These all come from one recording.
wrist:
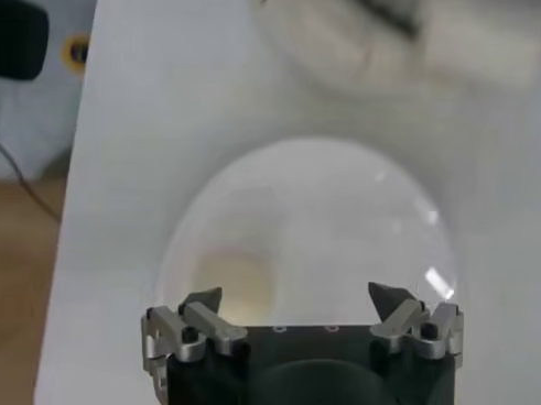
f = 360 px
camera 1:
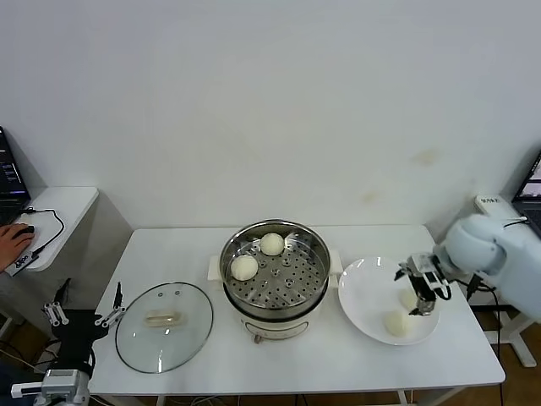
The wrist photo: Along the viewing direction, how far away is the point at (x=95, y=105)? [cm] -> 35.1cm from the camera.
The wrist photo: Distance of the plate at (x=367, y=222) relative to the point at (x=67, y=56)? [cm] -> 76.2cm
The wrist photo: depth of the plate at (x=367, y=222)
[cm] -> Depth: 39.5cm.
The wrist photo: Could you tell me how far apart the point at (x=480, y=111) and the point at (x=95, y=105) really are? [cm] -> Roughly 43.1cm.
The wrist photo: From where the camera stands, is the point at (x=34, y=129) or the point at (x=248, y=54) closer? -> That would be the point at (x=248, y=54).
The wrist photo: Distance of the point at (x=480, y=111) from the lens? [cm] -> The depth is 43.3cm.
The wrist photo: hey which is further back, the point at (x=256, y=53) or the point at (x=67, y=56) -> the point at (x=67, y=56)
